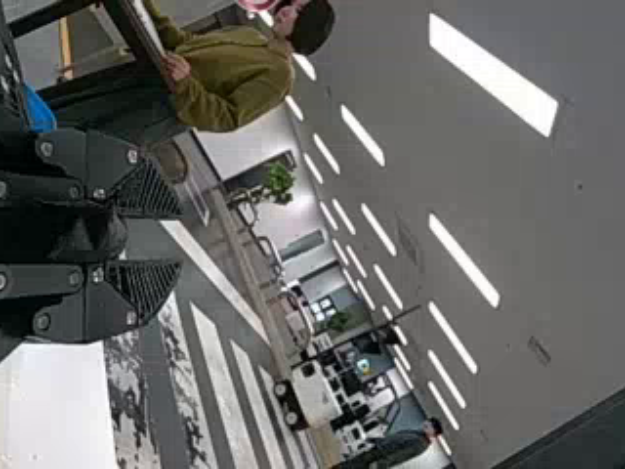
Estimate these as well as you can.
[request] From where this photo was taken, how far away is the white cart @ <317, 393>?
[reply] Estimated at 5.772 m.
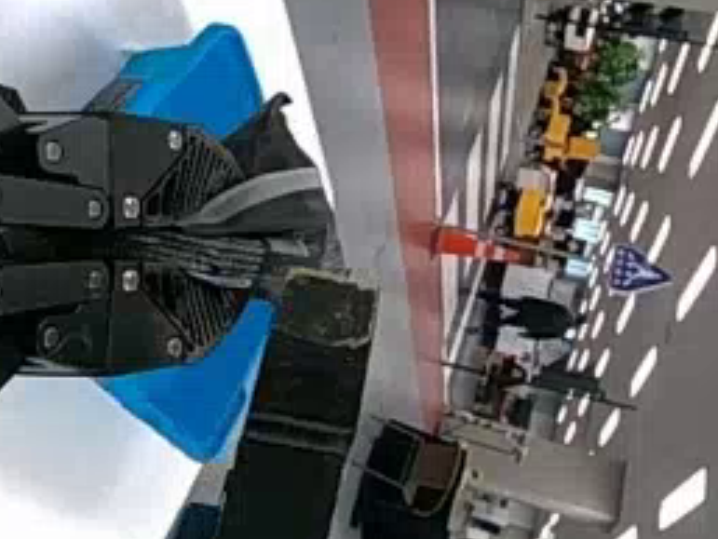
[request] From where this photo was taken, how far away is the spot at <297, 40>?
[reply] Estimated at 2.318 m.
